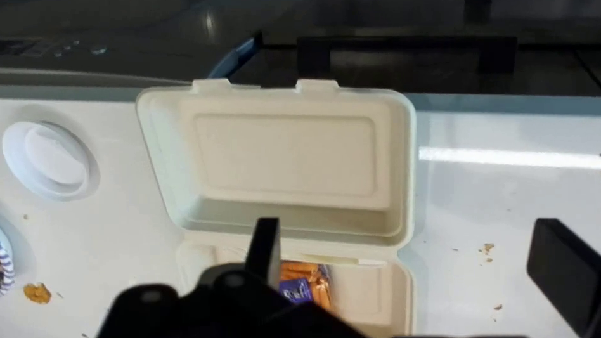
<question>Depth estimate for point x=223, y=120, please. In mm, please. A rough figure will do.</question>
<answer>421</answer>
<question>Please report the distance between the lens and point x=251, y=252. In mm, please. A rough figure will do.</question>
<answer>133</answer>
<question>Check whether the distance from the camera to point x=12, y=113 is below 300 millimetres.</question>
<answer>no</answer>
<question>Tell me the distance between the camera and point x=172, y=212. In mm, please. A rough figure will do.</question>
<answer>453</answer>
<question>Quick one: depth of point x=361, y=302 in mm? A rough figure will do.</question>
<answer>493</answer>
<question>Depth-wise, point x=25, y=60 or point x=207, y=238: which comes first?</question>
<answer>point x=207, y=238</answer>
